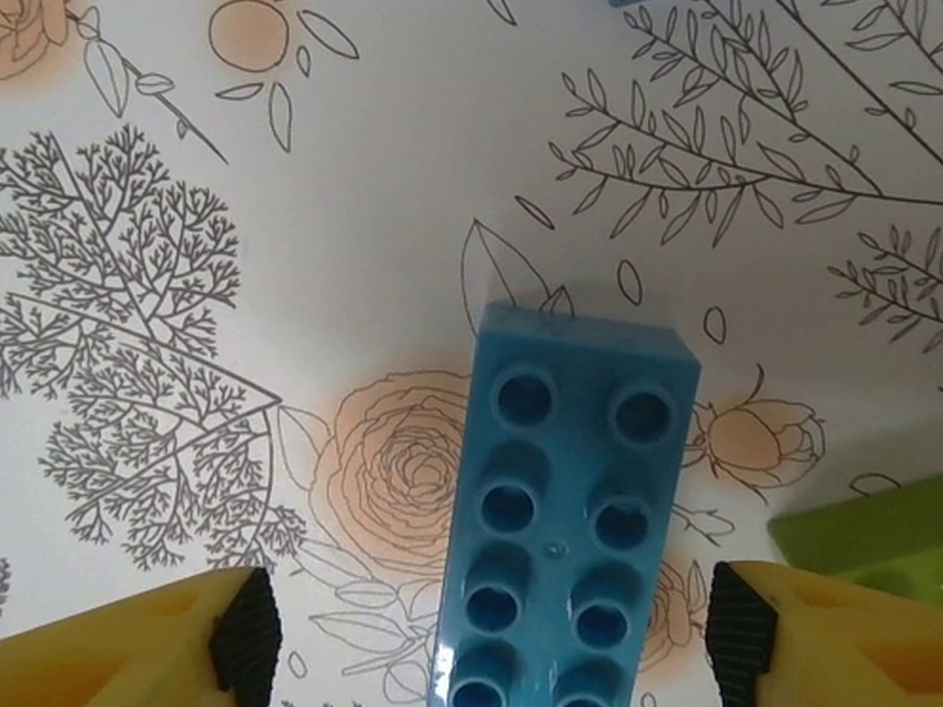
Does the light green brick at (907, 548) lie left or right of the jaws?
right
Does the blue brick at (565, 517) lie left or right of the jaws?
right
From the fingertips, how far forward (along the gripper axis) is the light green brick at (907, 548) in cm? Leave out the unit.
1.4
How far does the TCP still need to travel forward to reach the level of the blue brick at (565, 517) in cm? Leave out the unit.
1.6
